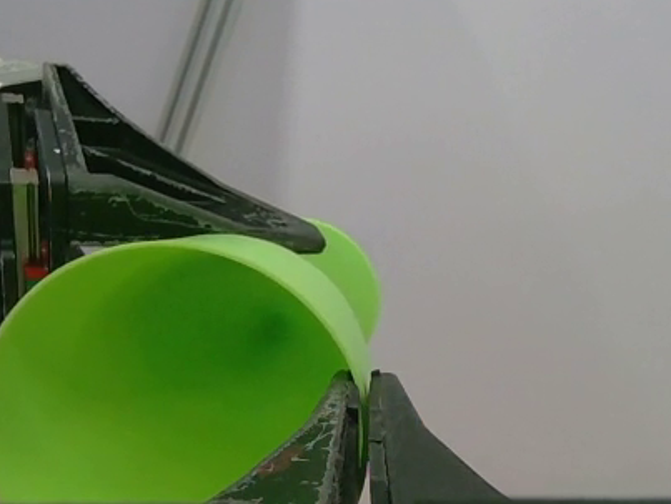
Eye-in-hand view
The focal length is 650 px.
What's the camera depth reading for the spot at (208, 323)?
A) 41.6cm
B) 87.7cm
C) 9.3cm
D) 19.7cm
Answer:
D
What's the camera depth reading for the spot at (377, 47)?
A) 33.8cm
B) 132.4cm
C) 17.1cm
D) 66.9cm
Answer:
D
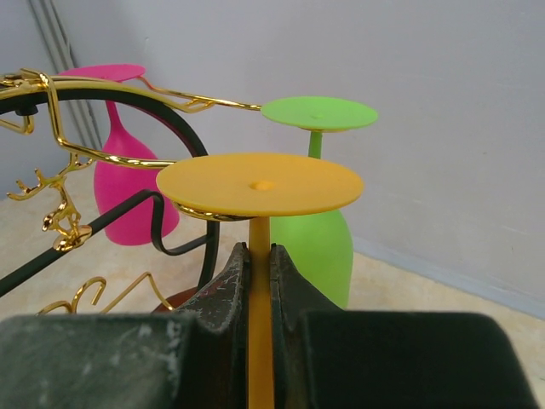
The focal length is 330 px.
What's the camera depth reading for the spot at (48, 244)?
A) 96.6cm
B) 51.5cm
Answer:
B
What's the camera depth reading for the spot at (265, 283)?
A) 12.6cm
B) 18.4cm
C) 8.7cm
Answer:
A
